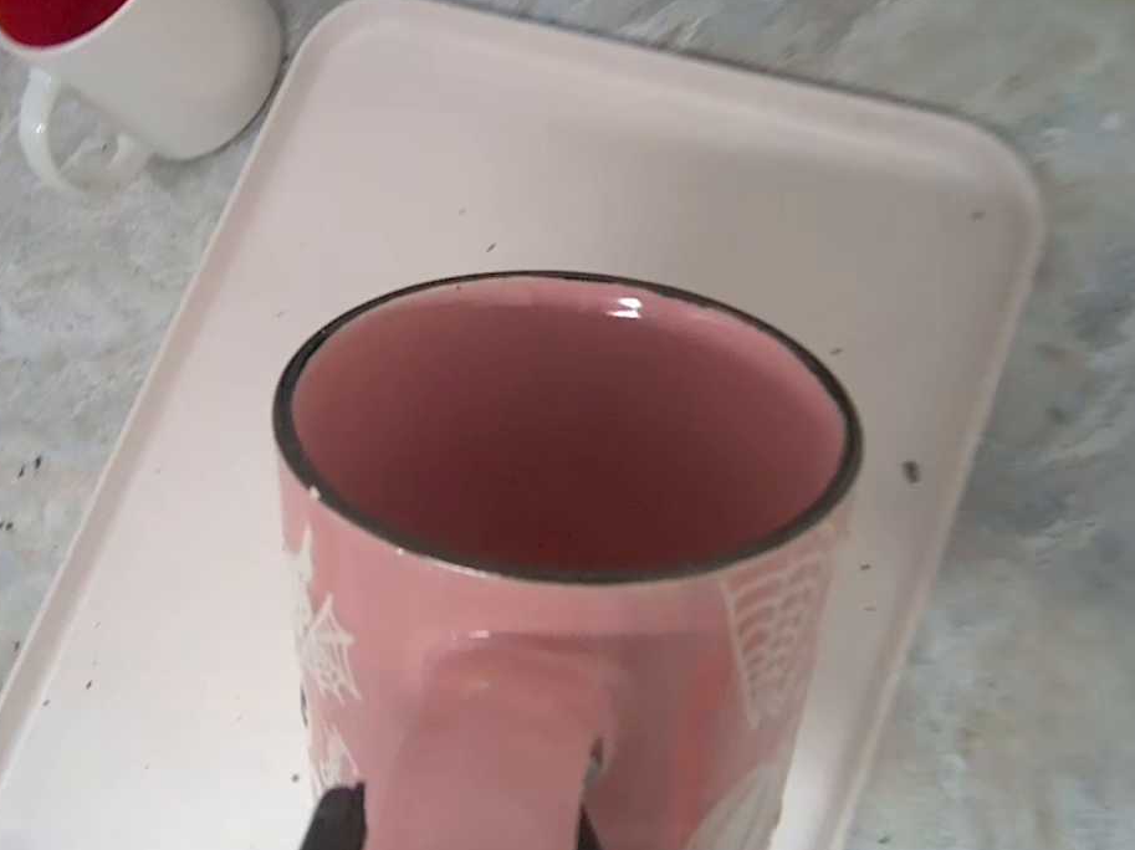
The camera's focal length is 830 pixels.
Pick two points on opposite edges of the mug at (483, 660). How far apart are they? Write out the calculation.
Physical size ≈ 6.8 cm
Edge pixels: (301, 665), (813, 652)
Apparent size = √((813 − 301)² + (665 − 652)²) = 512 px
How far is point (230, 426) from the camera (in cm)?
32.2
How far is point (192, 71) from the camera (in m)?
0.318
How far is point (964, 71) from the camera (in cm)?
27.4
